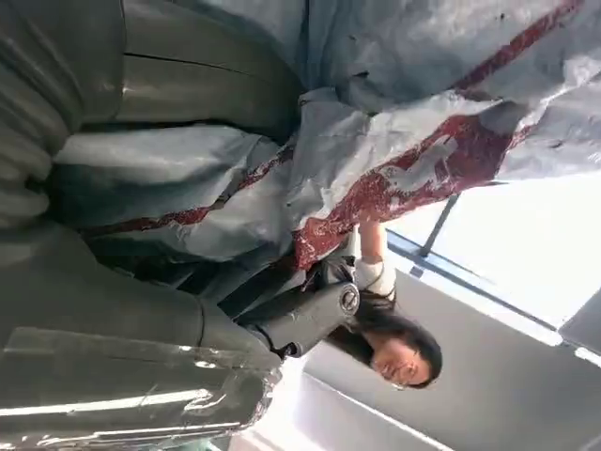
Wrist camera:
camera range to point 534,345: 2679 millimeters.
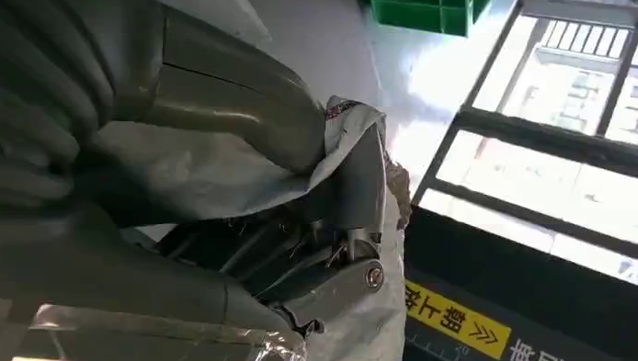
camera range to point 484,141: 2621 millimeters.
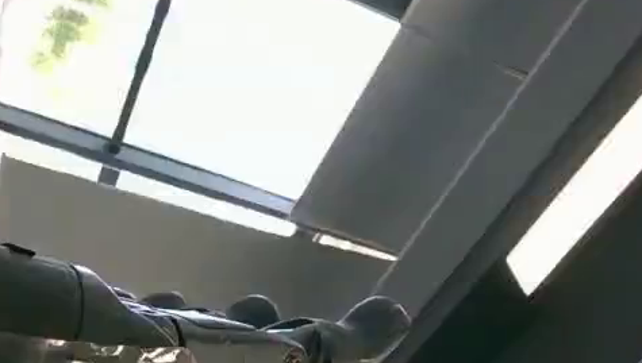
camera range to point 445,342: 3702 millimeters.
